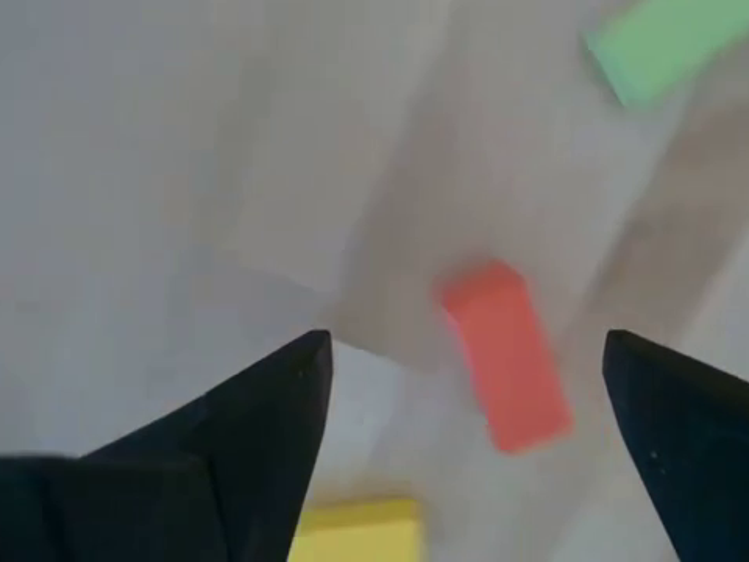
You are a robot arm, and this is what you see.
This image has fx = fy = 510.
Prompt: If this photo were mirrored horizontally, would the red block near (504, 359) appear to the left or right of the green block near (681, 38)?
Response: Right

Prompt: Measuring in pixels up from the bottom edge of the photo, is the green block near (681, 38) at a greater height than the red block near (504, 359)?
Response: Yes

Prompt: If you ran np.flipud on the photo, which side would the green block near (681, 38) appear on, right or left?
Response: Right

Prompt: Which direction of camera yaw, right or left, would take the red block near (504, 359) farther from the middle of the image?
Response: Left

